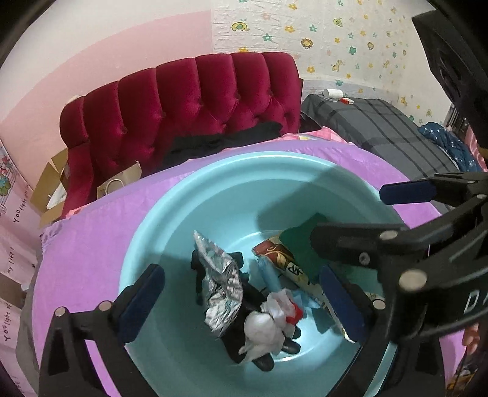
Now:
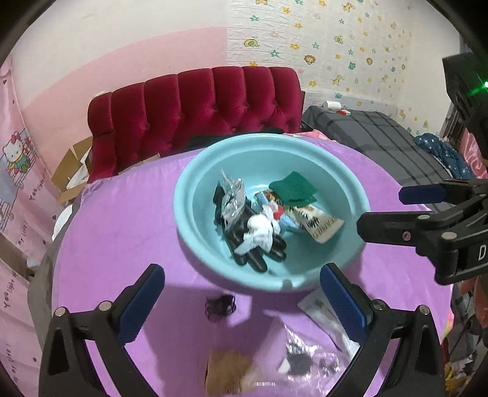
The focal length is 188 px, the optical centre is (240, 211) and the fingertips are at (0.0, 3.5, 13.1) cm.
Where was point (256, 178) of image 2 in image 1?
[255, 221]
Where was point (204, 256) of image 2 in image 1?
out of view
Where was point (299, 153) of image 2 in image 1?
[312, 179]
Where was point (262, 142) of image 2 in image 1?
[259, 167]
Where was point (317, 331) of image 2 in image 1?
out of view
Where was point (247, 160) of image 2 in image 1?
[239, 197]
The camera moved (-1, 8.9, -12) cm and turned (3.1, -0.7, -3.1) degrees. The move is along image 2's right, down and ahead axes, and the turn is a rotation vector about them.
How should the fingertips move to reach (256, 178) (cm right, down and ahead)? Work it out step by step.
Same point in image 1: (255, 221)
Lens distortion: small
Without the rotation = (255, 221) rotated by (-3.1, 0.7, 3.1) degrees = (257, 232)
Parallax in y = 232 - 178 = 54 px
Pixels from centre = 232 - 211 = 21 px
Depth = (focal length · move down - pixels from centre · move ahead) / parallax = (188 · 8.9 - 21 · (-12)) / 54 = (1673.2 - (-252)) / 54 = 1925.2 / 54 = 35.7 cm
Right of the camera = (x - centre x) · depth / focal length = (256 - 240) · 35.7 / 188 = 3.0 cm
Down from the camera = (y - centre y) · depth / focal length = (178 - 211) · 35.7 / 188 = -6.3 cm
Offset = (right, down, depth) - fingertips = (3.0, -6.3, 35.7) - (0.0, 3.5, 13.1) = (3.0, -9.8, 22.6) cm
Between the fingers? no
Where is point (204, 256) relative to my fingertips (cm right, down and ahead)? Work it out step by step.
Same point in image 1: out of view, so can't triangulate
Estimated depth ≈ 17.7 cm
Right of the camera ≈ -3.5 cm
Down from the camera ≈ 4.4 cm
Offset = (right, down, depth) - fingertips = (-3.5, 4.4, 17.7) - (0.0, 3.5, 13.1) = (-3.5, 0.9, 4.6) cm
Between the fingers? no
